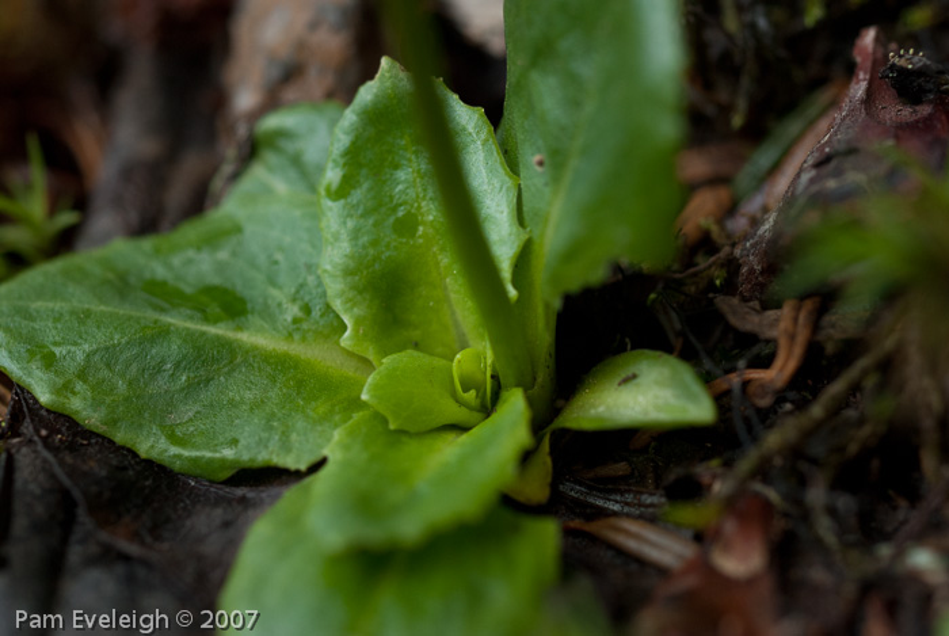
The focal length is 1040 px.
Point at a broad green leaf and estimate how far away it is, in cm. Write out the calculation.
Pixel: (407, 225)
Edges: (391, 60), (410, 347)
Span in pixels = sqrt((410 - 391)**2 + (347 - 60)**2) = 288 px
Actual span ~ 3.3 cm
Distance = focal length * actual span / span in pixels = 1040 * 3.3 / 288 = 11.9 cm
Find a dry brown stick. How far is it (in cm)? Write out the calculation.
Pixel: (805, 418)
Edges: (716, 497), (898, 336)
Span in pixels = sqrt((898 - 716)**2 + (497 - 336)**2) = 243 px
Actual span ~ 2.2 cm
Distance = focal length * actual span / span in pixels = 1040 * 2.2 / 243 = 9.4 cm
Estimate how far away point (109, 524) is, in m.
0.105
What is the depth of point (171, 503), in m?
0.109
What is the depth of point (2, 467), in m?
0.108
